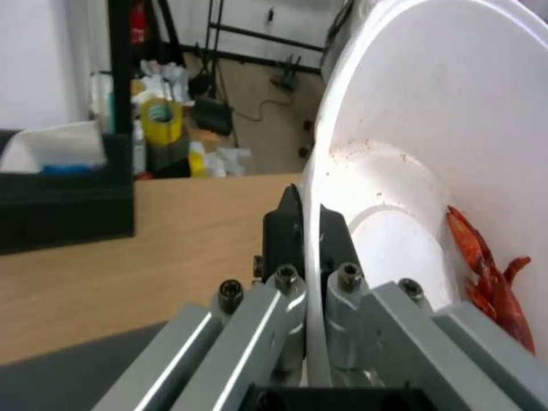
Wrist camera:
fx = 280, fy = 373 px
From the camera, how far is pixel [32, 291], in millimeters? 431 millimeters.
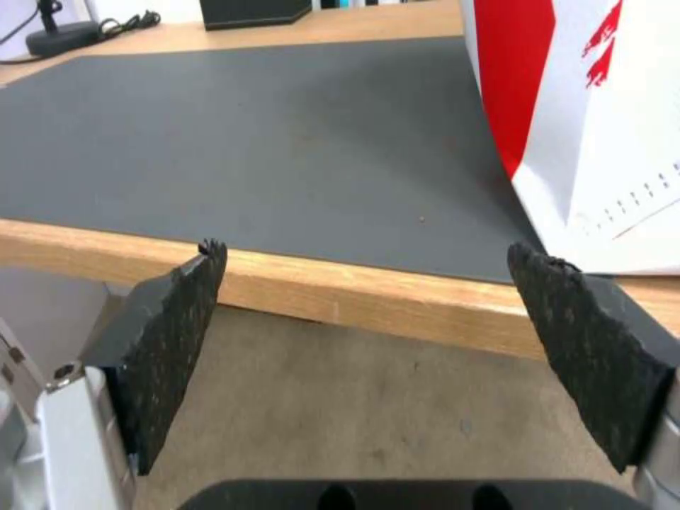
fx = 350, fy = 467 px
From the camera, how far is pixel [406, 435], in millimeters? 958 millimeters.
